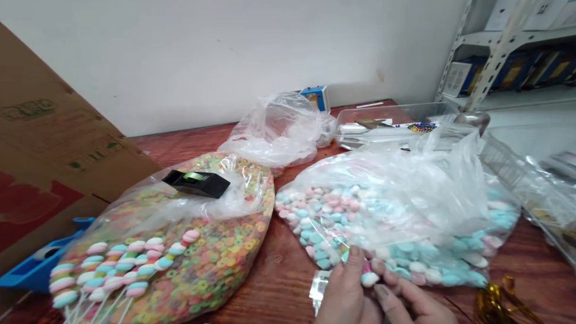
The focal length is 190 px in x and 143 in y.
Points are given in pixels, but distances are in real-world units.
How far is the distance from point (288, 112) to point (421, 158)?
43.3cm

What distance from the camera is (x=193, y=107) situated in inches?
43.26

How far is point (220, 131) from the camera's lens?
1.202 metres

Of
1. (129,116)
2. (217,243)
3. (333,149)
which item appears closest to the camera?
(217,243)

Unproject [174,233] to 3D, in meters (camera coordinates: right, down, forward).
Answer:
(-0.256, 0.216, 0.442)

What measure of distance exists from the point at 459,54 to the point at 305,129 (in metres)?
0.860

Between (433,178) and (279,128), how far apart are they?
521 mm

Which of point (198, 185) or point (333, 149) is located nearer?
point (198, 185)

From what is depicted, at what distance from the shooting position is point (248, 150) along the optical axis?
512 millimetres

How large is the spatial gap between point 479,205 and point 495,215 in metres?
0.129

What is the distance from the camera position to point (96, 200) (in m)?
0.627

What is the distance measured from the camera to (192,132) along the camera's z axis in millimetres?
1236

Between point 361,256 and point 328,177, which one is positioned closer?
point 361,256

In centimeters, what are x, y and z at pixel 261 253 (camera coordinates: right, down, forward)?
(-5.9, 27.4, 42.5)

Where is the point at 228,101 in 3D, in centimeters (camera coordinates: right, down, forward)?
(-32.1, -43.7, 104.7)

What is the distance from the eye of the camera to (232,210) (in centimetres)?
39.7

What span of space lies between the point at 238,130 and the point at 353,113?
500 millimetres

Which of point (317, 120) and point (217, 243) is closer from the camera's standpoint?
point (217, 243)

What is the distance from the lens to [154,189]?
1.855 feet

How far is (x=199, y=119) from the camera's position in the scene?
115.1cm

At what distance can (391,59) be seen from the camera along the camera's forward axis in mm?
864

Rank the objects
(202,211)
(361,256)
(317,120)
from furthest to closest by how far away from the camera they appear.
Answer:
1. (317,120)
2. (202,211)
3. (361,256)

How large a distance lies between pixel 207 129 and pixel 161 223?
0.973 meters
